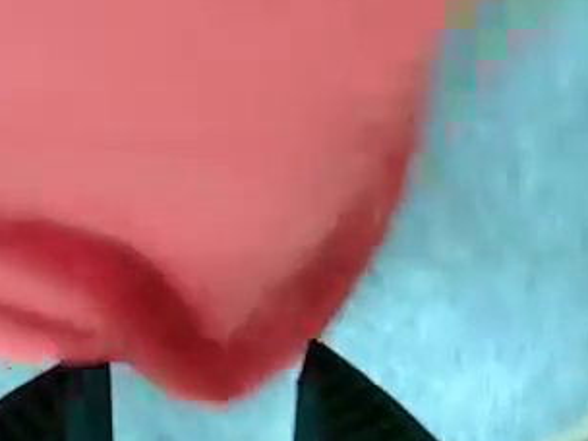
### I'm trying to figure out if the red shirt located at (130, 35) or the spot at pixel (393, 434) is closer to the camera. Which?
A. the red shirt located at (130, 35) B. the spot at pixel (393, 434)
B

### I'm trying to figure out if the spot at pixel (120, 58) or the spot at pixel (134, 440) is closer to the camera. Which?
A. the spot at pixel (134, 440) B. the spot at pixel (120, 58)
B

### If I drew a straight line from the red shirt located at (130, 35) to the spot at pixel (505, 76), how long would it be?
A. 32 mm B. 16 mm C. 67 mm D. 139 mm
C

### I'd like the distance from the camera to the spot at pixel (294, 227).
A. 288 mm B. 511 mm C. 162 mm D. 908 mm
C

### Find the distance between the spot at pixel (505, 76) and the camera.
A. 47 mm B. 165 mm C. 108 mm D. 71 mm
B

### Please tell me the depth of the spot at pixel (254, 58) as seen from the camera.
A. 148 mm B. 273 mm
A

